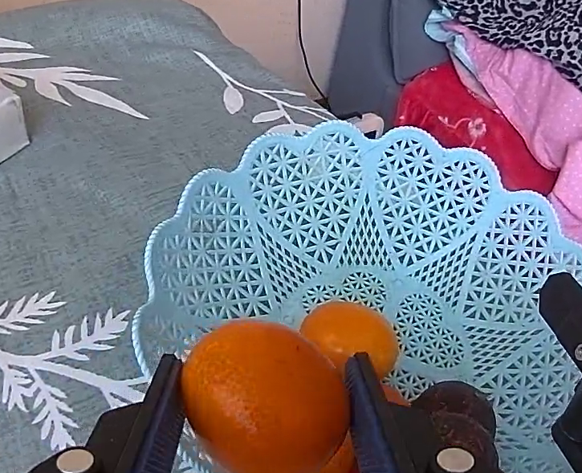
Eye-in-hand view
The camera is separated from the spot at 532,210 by 9.6 inches.
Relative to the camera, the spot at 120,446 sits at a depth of 3.1 inches.
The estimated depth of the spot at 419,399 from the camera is 8.2 inches.
